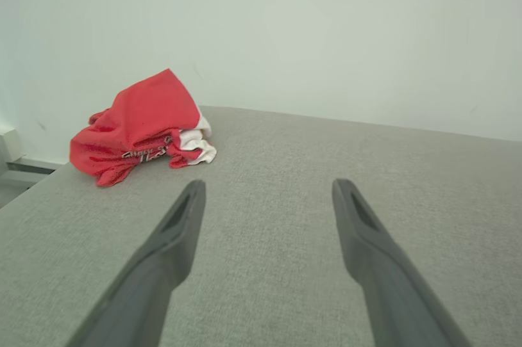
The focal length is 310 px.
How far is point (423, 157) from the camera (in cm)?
38.0
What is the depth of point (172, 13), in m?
0.634
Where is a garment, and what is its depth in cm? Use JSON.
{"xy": [152, 124], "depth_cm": 33.4}
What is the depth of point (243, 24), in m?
0.620
